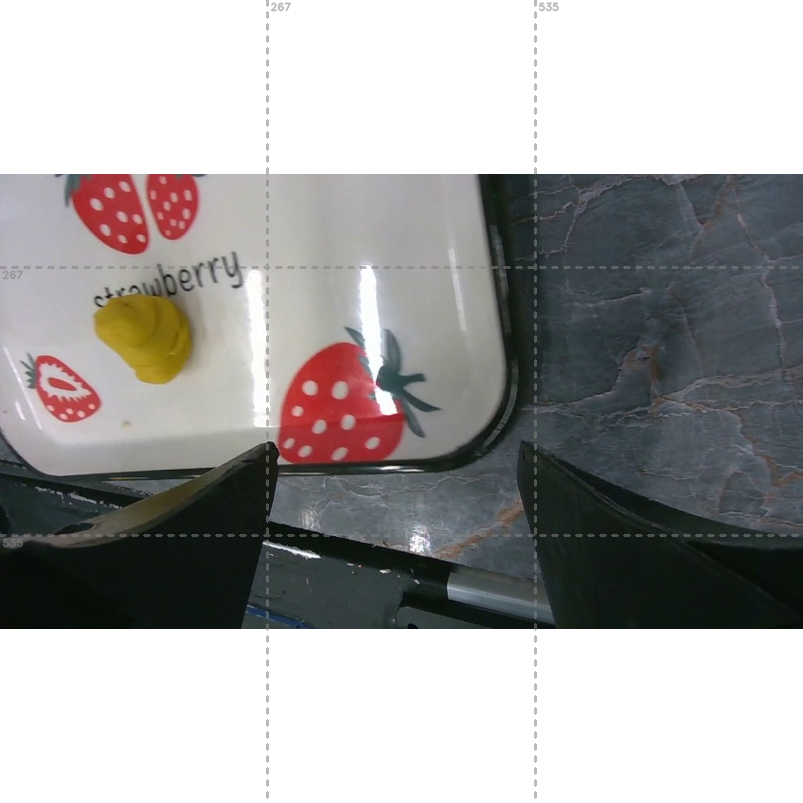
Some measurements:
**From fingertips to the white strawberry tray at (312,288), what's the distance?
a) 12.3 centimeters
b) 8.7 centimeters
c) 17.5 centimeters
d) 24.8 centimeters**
b)

